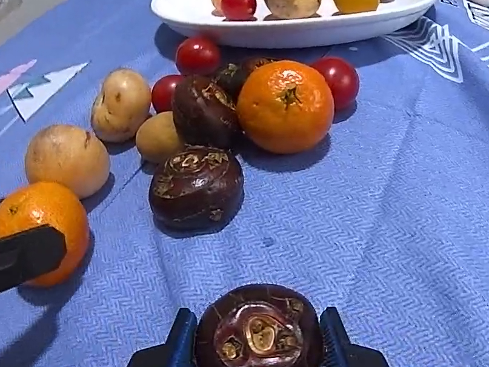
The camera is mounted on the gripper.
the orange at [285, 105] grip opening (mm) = 45
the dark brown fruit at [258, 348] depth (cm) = 11
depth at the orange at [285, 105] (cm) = 16
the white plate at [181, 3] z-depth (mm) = 310
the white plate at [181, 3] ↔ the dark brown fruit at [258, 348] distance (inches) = 13
